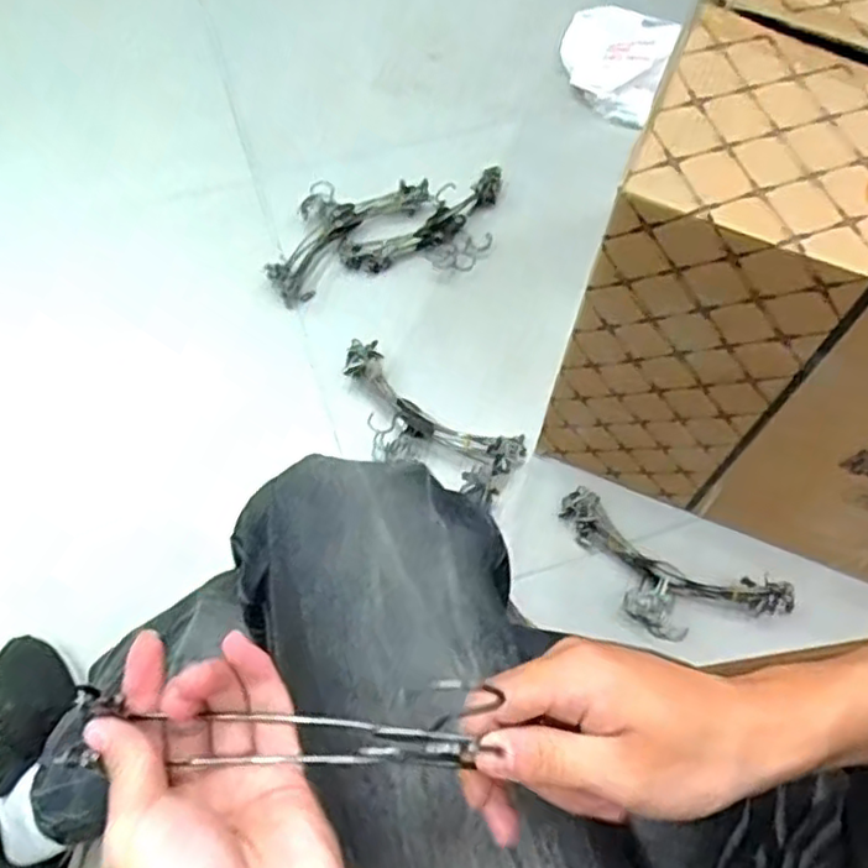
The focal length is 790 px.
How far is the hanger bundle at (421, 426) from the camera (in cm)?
110.7
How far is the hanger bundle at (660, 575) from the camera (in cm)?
102.5
